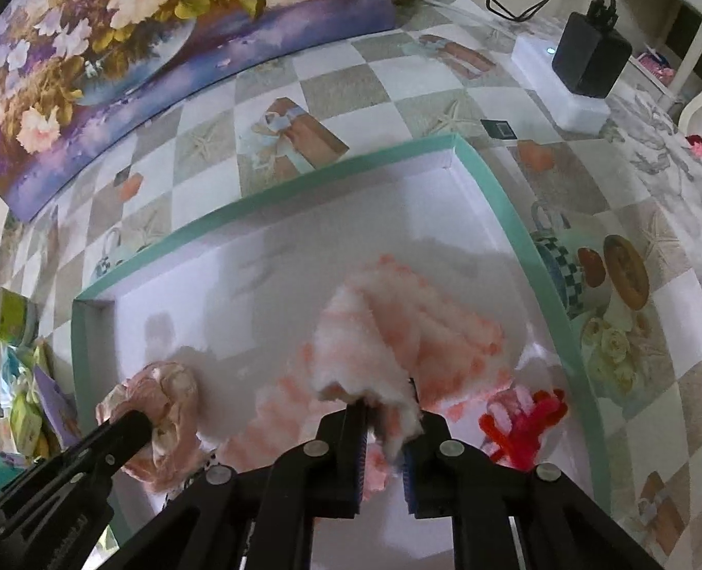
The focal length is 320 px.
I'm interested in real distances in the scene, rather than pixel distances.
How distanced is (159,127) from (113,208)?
0.327 ft

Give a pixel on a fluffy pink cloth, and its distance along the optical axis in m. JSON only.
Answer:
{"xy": [396, 322], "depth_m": 0.133}

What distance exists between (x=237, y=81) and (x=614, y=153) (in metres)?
0.361

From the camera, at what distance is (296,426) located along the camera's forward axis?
0.143 metres

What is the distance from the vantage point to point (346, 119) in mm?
212

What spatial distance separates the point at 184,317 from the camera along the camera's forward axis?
18.0cm

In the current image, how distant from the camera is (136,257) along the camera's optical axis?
0.171 metres

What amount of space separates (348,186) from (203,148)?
0.145 meters

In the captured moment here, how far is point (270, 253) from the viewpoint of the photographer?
0.183m

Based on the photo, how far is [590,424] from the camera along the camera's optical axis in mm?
109

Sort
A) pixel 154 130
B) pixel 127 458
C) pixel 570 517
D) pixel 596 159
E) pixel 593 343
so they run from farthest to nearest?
pixel 154 130, pixel 596 159, pixel 593 343, pixel 127 458, pixel 570 517

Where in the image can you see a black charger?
(589,54)

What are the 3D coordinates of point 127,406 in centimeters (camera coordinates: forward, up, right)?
(13.2, -6.3, -12.3)

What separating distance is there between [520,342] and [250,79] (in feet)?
1.069

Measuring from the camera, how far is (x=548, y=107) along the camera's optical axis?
0.653 ft

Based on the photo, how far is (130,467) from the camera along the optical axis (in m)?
0.116

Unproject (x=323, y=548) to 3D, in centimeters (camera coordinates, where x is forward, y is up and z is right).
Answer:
(12.7, -14.1, -1.9)

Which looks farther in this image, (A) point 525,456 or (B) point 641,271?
(B) point 641,271

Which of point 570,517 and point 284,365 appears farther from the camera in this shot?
point 284,365
